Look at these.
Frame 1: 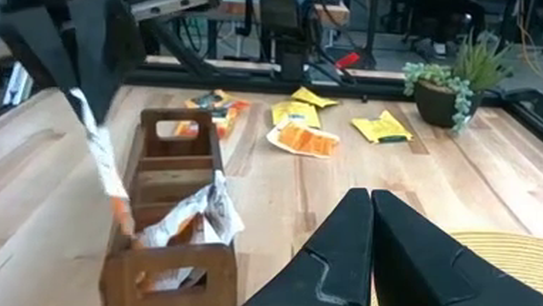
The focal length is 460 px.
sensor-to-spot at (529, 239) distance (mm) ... 401
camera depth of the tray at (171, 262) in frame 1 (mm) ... 267
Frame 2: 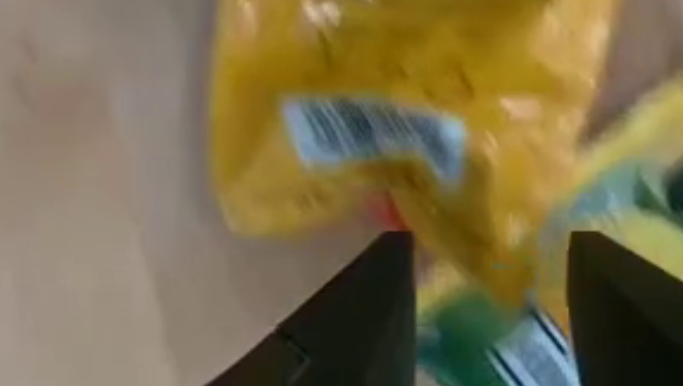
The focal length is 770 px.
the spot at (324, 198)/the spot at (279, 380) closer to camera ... spot at (279, 380)
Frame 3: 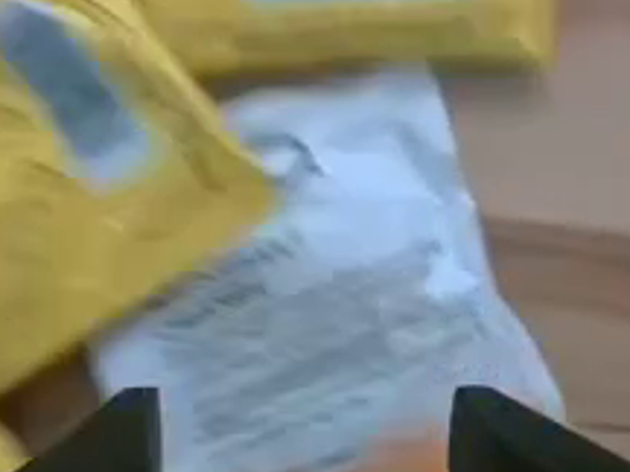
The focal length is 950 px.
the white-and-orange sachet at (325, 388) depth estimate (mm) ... 146
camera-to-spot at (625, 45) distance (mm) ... 156
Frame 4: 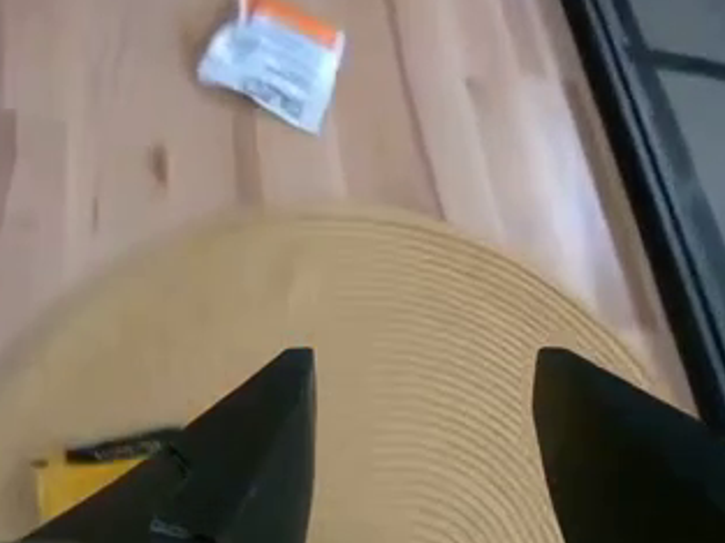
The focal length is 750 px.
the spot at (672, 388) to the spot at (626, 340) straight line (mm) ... 35
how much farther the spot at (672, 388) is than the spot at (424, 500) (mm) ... 79
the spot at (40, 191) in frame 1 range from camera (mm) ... 464
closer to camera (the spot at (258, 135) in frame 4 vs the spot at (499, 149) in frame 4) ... spot at (258, 135) in frame 4
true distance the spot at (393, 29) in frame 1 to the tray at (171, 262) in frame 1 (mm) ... 4453
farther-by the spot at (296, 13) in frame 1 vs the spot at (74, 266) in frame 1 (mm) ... 309
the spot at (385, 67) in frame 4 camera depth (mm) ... 427
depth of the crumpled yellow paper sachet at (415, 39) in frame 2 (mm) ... 115
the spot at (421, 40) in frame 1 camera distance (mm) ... 4372
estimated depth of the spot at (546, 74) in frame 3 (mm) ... 155
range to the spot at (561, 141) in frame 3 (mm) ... 155
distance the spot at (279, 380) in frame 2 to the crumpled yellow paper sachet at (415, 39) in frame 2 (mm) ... 64
